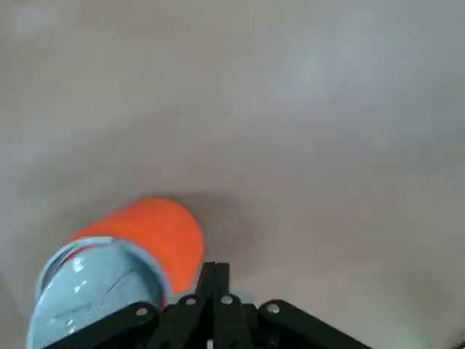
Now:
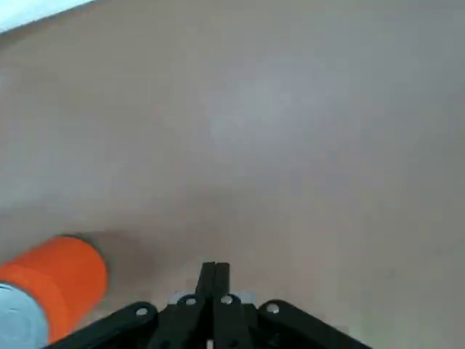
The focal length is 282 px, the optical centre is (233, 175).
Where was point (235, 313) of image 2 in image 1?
on the gripper
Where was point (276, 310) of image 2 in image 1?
on the gripper
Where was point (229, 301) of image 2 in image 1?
on the gripper
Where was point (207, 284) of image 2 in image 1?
on the gripper
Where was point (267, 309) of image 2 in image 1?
on the gripper
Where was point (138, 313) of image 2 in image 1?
on the gripper
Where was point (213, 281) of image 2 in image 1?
on the gripper
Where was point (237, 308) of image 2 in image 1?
on the gripper
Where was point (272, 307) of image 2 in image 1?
on the gripper
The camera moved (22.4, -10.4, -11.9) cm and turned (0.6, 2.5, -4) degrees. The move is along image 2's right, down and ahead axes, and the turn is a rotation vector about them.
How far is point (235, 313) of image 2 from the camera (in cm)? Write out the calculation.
In image 1: it moves with the camera, so can't triangulate
Depth by eye ≈ 9.4 cm
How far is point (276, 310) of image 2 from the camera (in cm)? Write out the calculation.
In image 1: it moves with the camera, so can't triangulate
Depth by eye ≈ 10.0 cm
